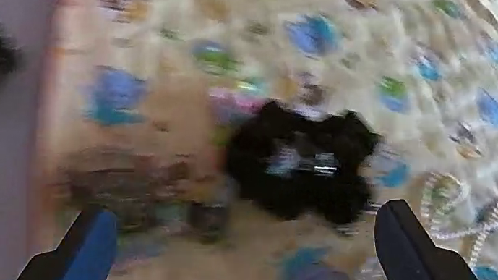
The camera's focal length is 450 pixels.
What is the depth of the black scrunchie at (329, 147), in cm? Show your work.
Real size ≈ 7.0 cm
Opposite edges: (225, 153), (359, 174)
Size in pixels = √((359 - 225)² + (174 - 153)²) = 136 px
Distance from the camera = focal length · real size / size in pixels = 450 · 7.0 / 136 = 23.2 cm
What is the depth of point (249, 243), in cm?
21.2
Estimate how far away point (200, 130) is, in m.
0.234
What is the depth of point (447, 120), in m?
0.288
